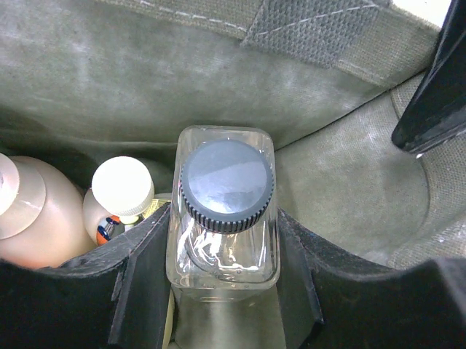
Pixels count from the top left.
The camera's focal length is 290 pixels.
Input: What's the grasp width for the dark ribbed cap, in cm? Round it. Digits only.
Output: 3
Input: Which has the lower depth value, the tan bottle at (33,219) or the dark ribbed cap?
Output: dark ribbed cap
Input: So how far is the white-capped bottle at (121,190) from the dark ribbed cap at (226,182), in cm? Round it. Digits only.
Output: 7
